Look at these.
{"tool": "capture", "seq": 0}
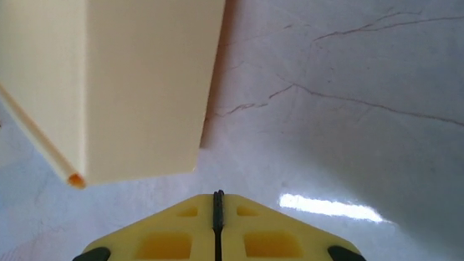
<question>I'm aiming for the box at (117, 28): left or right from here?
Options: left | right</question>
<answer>left</answer>
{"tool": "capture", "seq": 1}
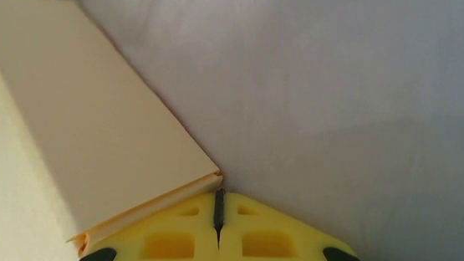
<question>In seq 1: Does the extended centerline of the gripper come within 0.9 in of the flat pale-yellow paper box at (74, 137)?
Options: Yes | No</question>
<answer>No</answer>
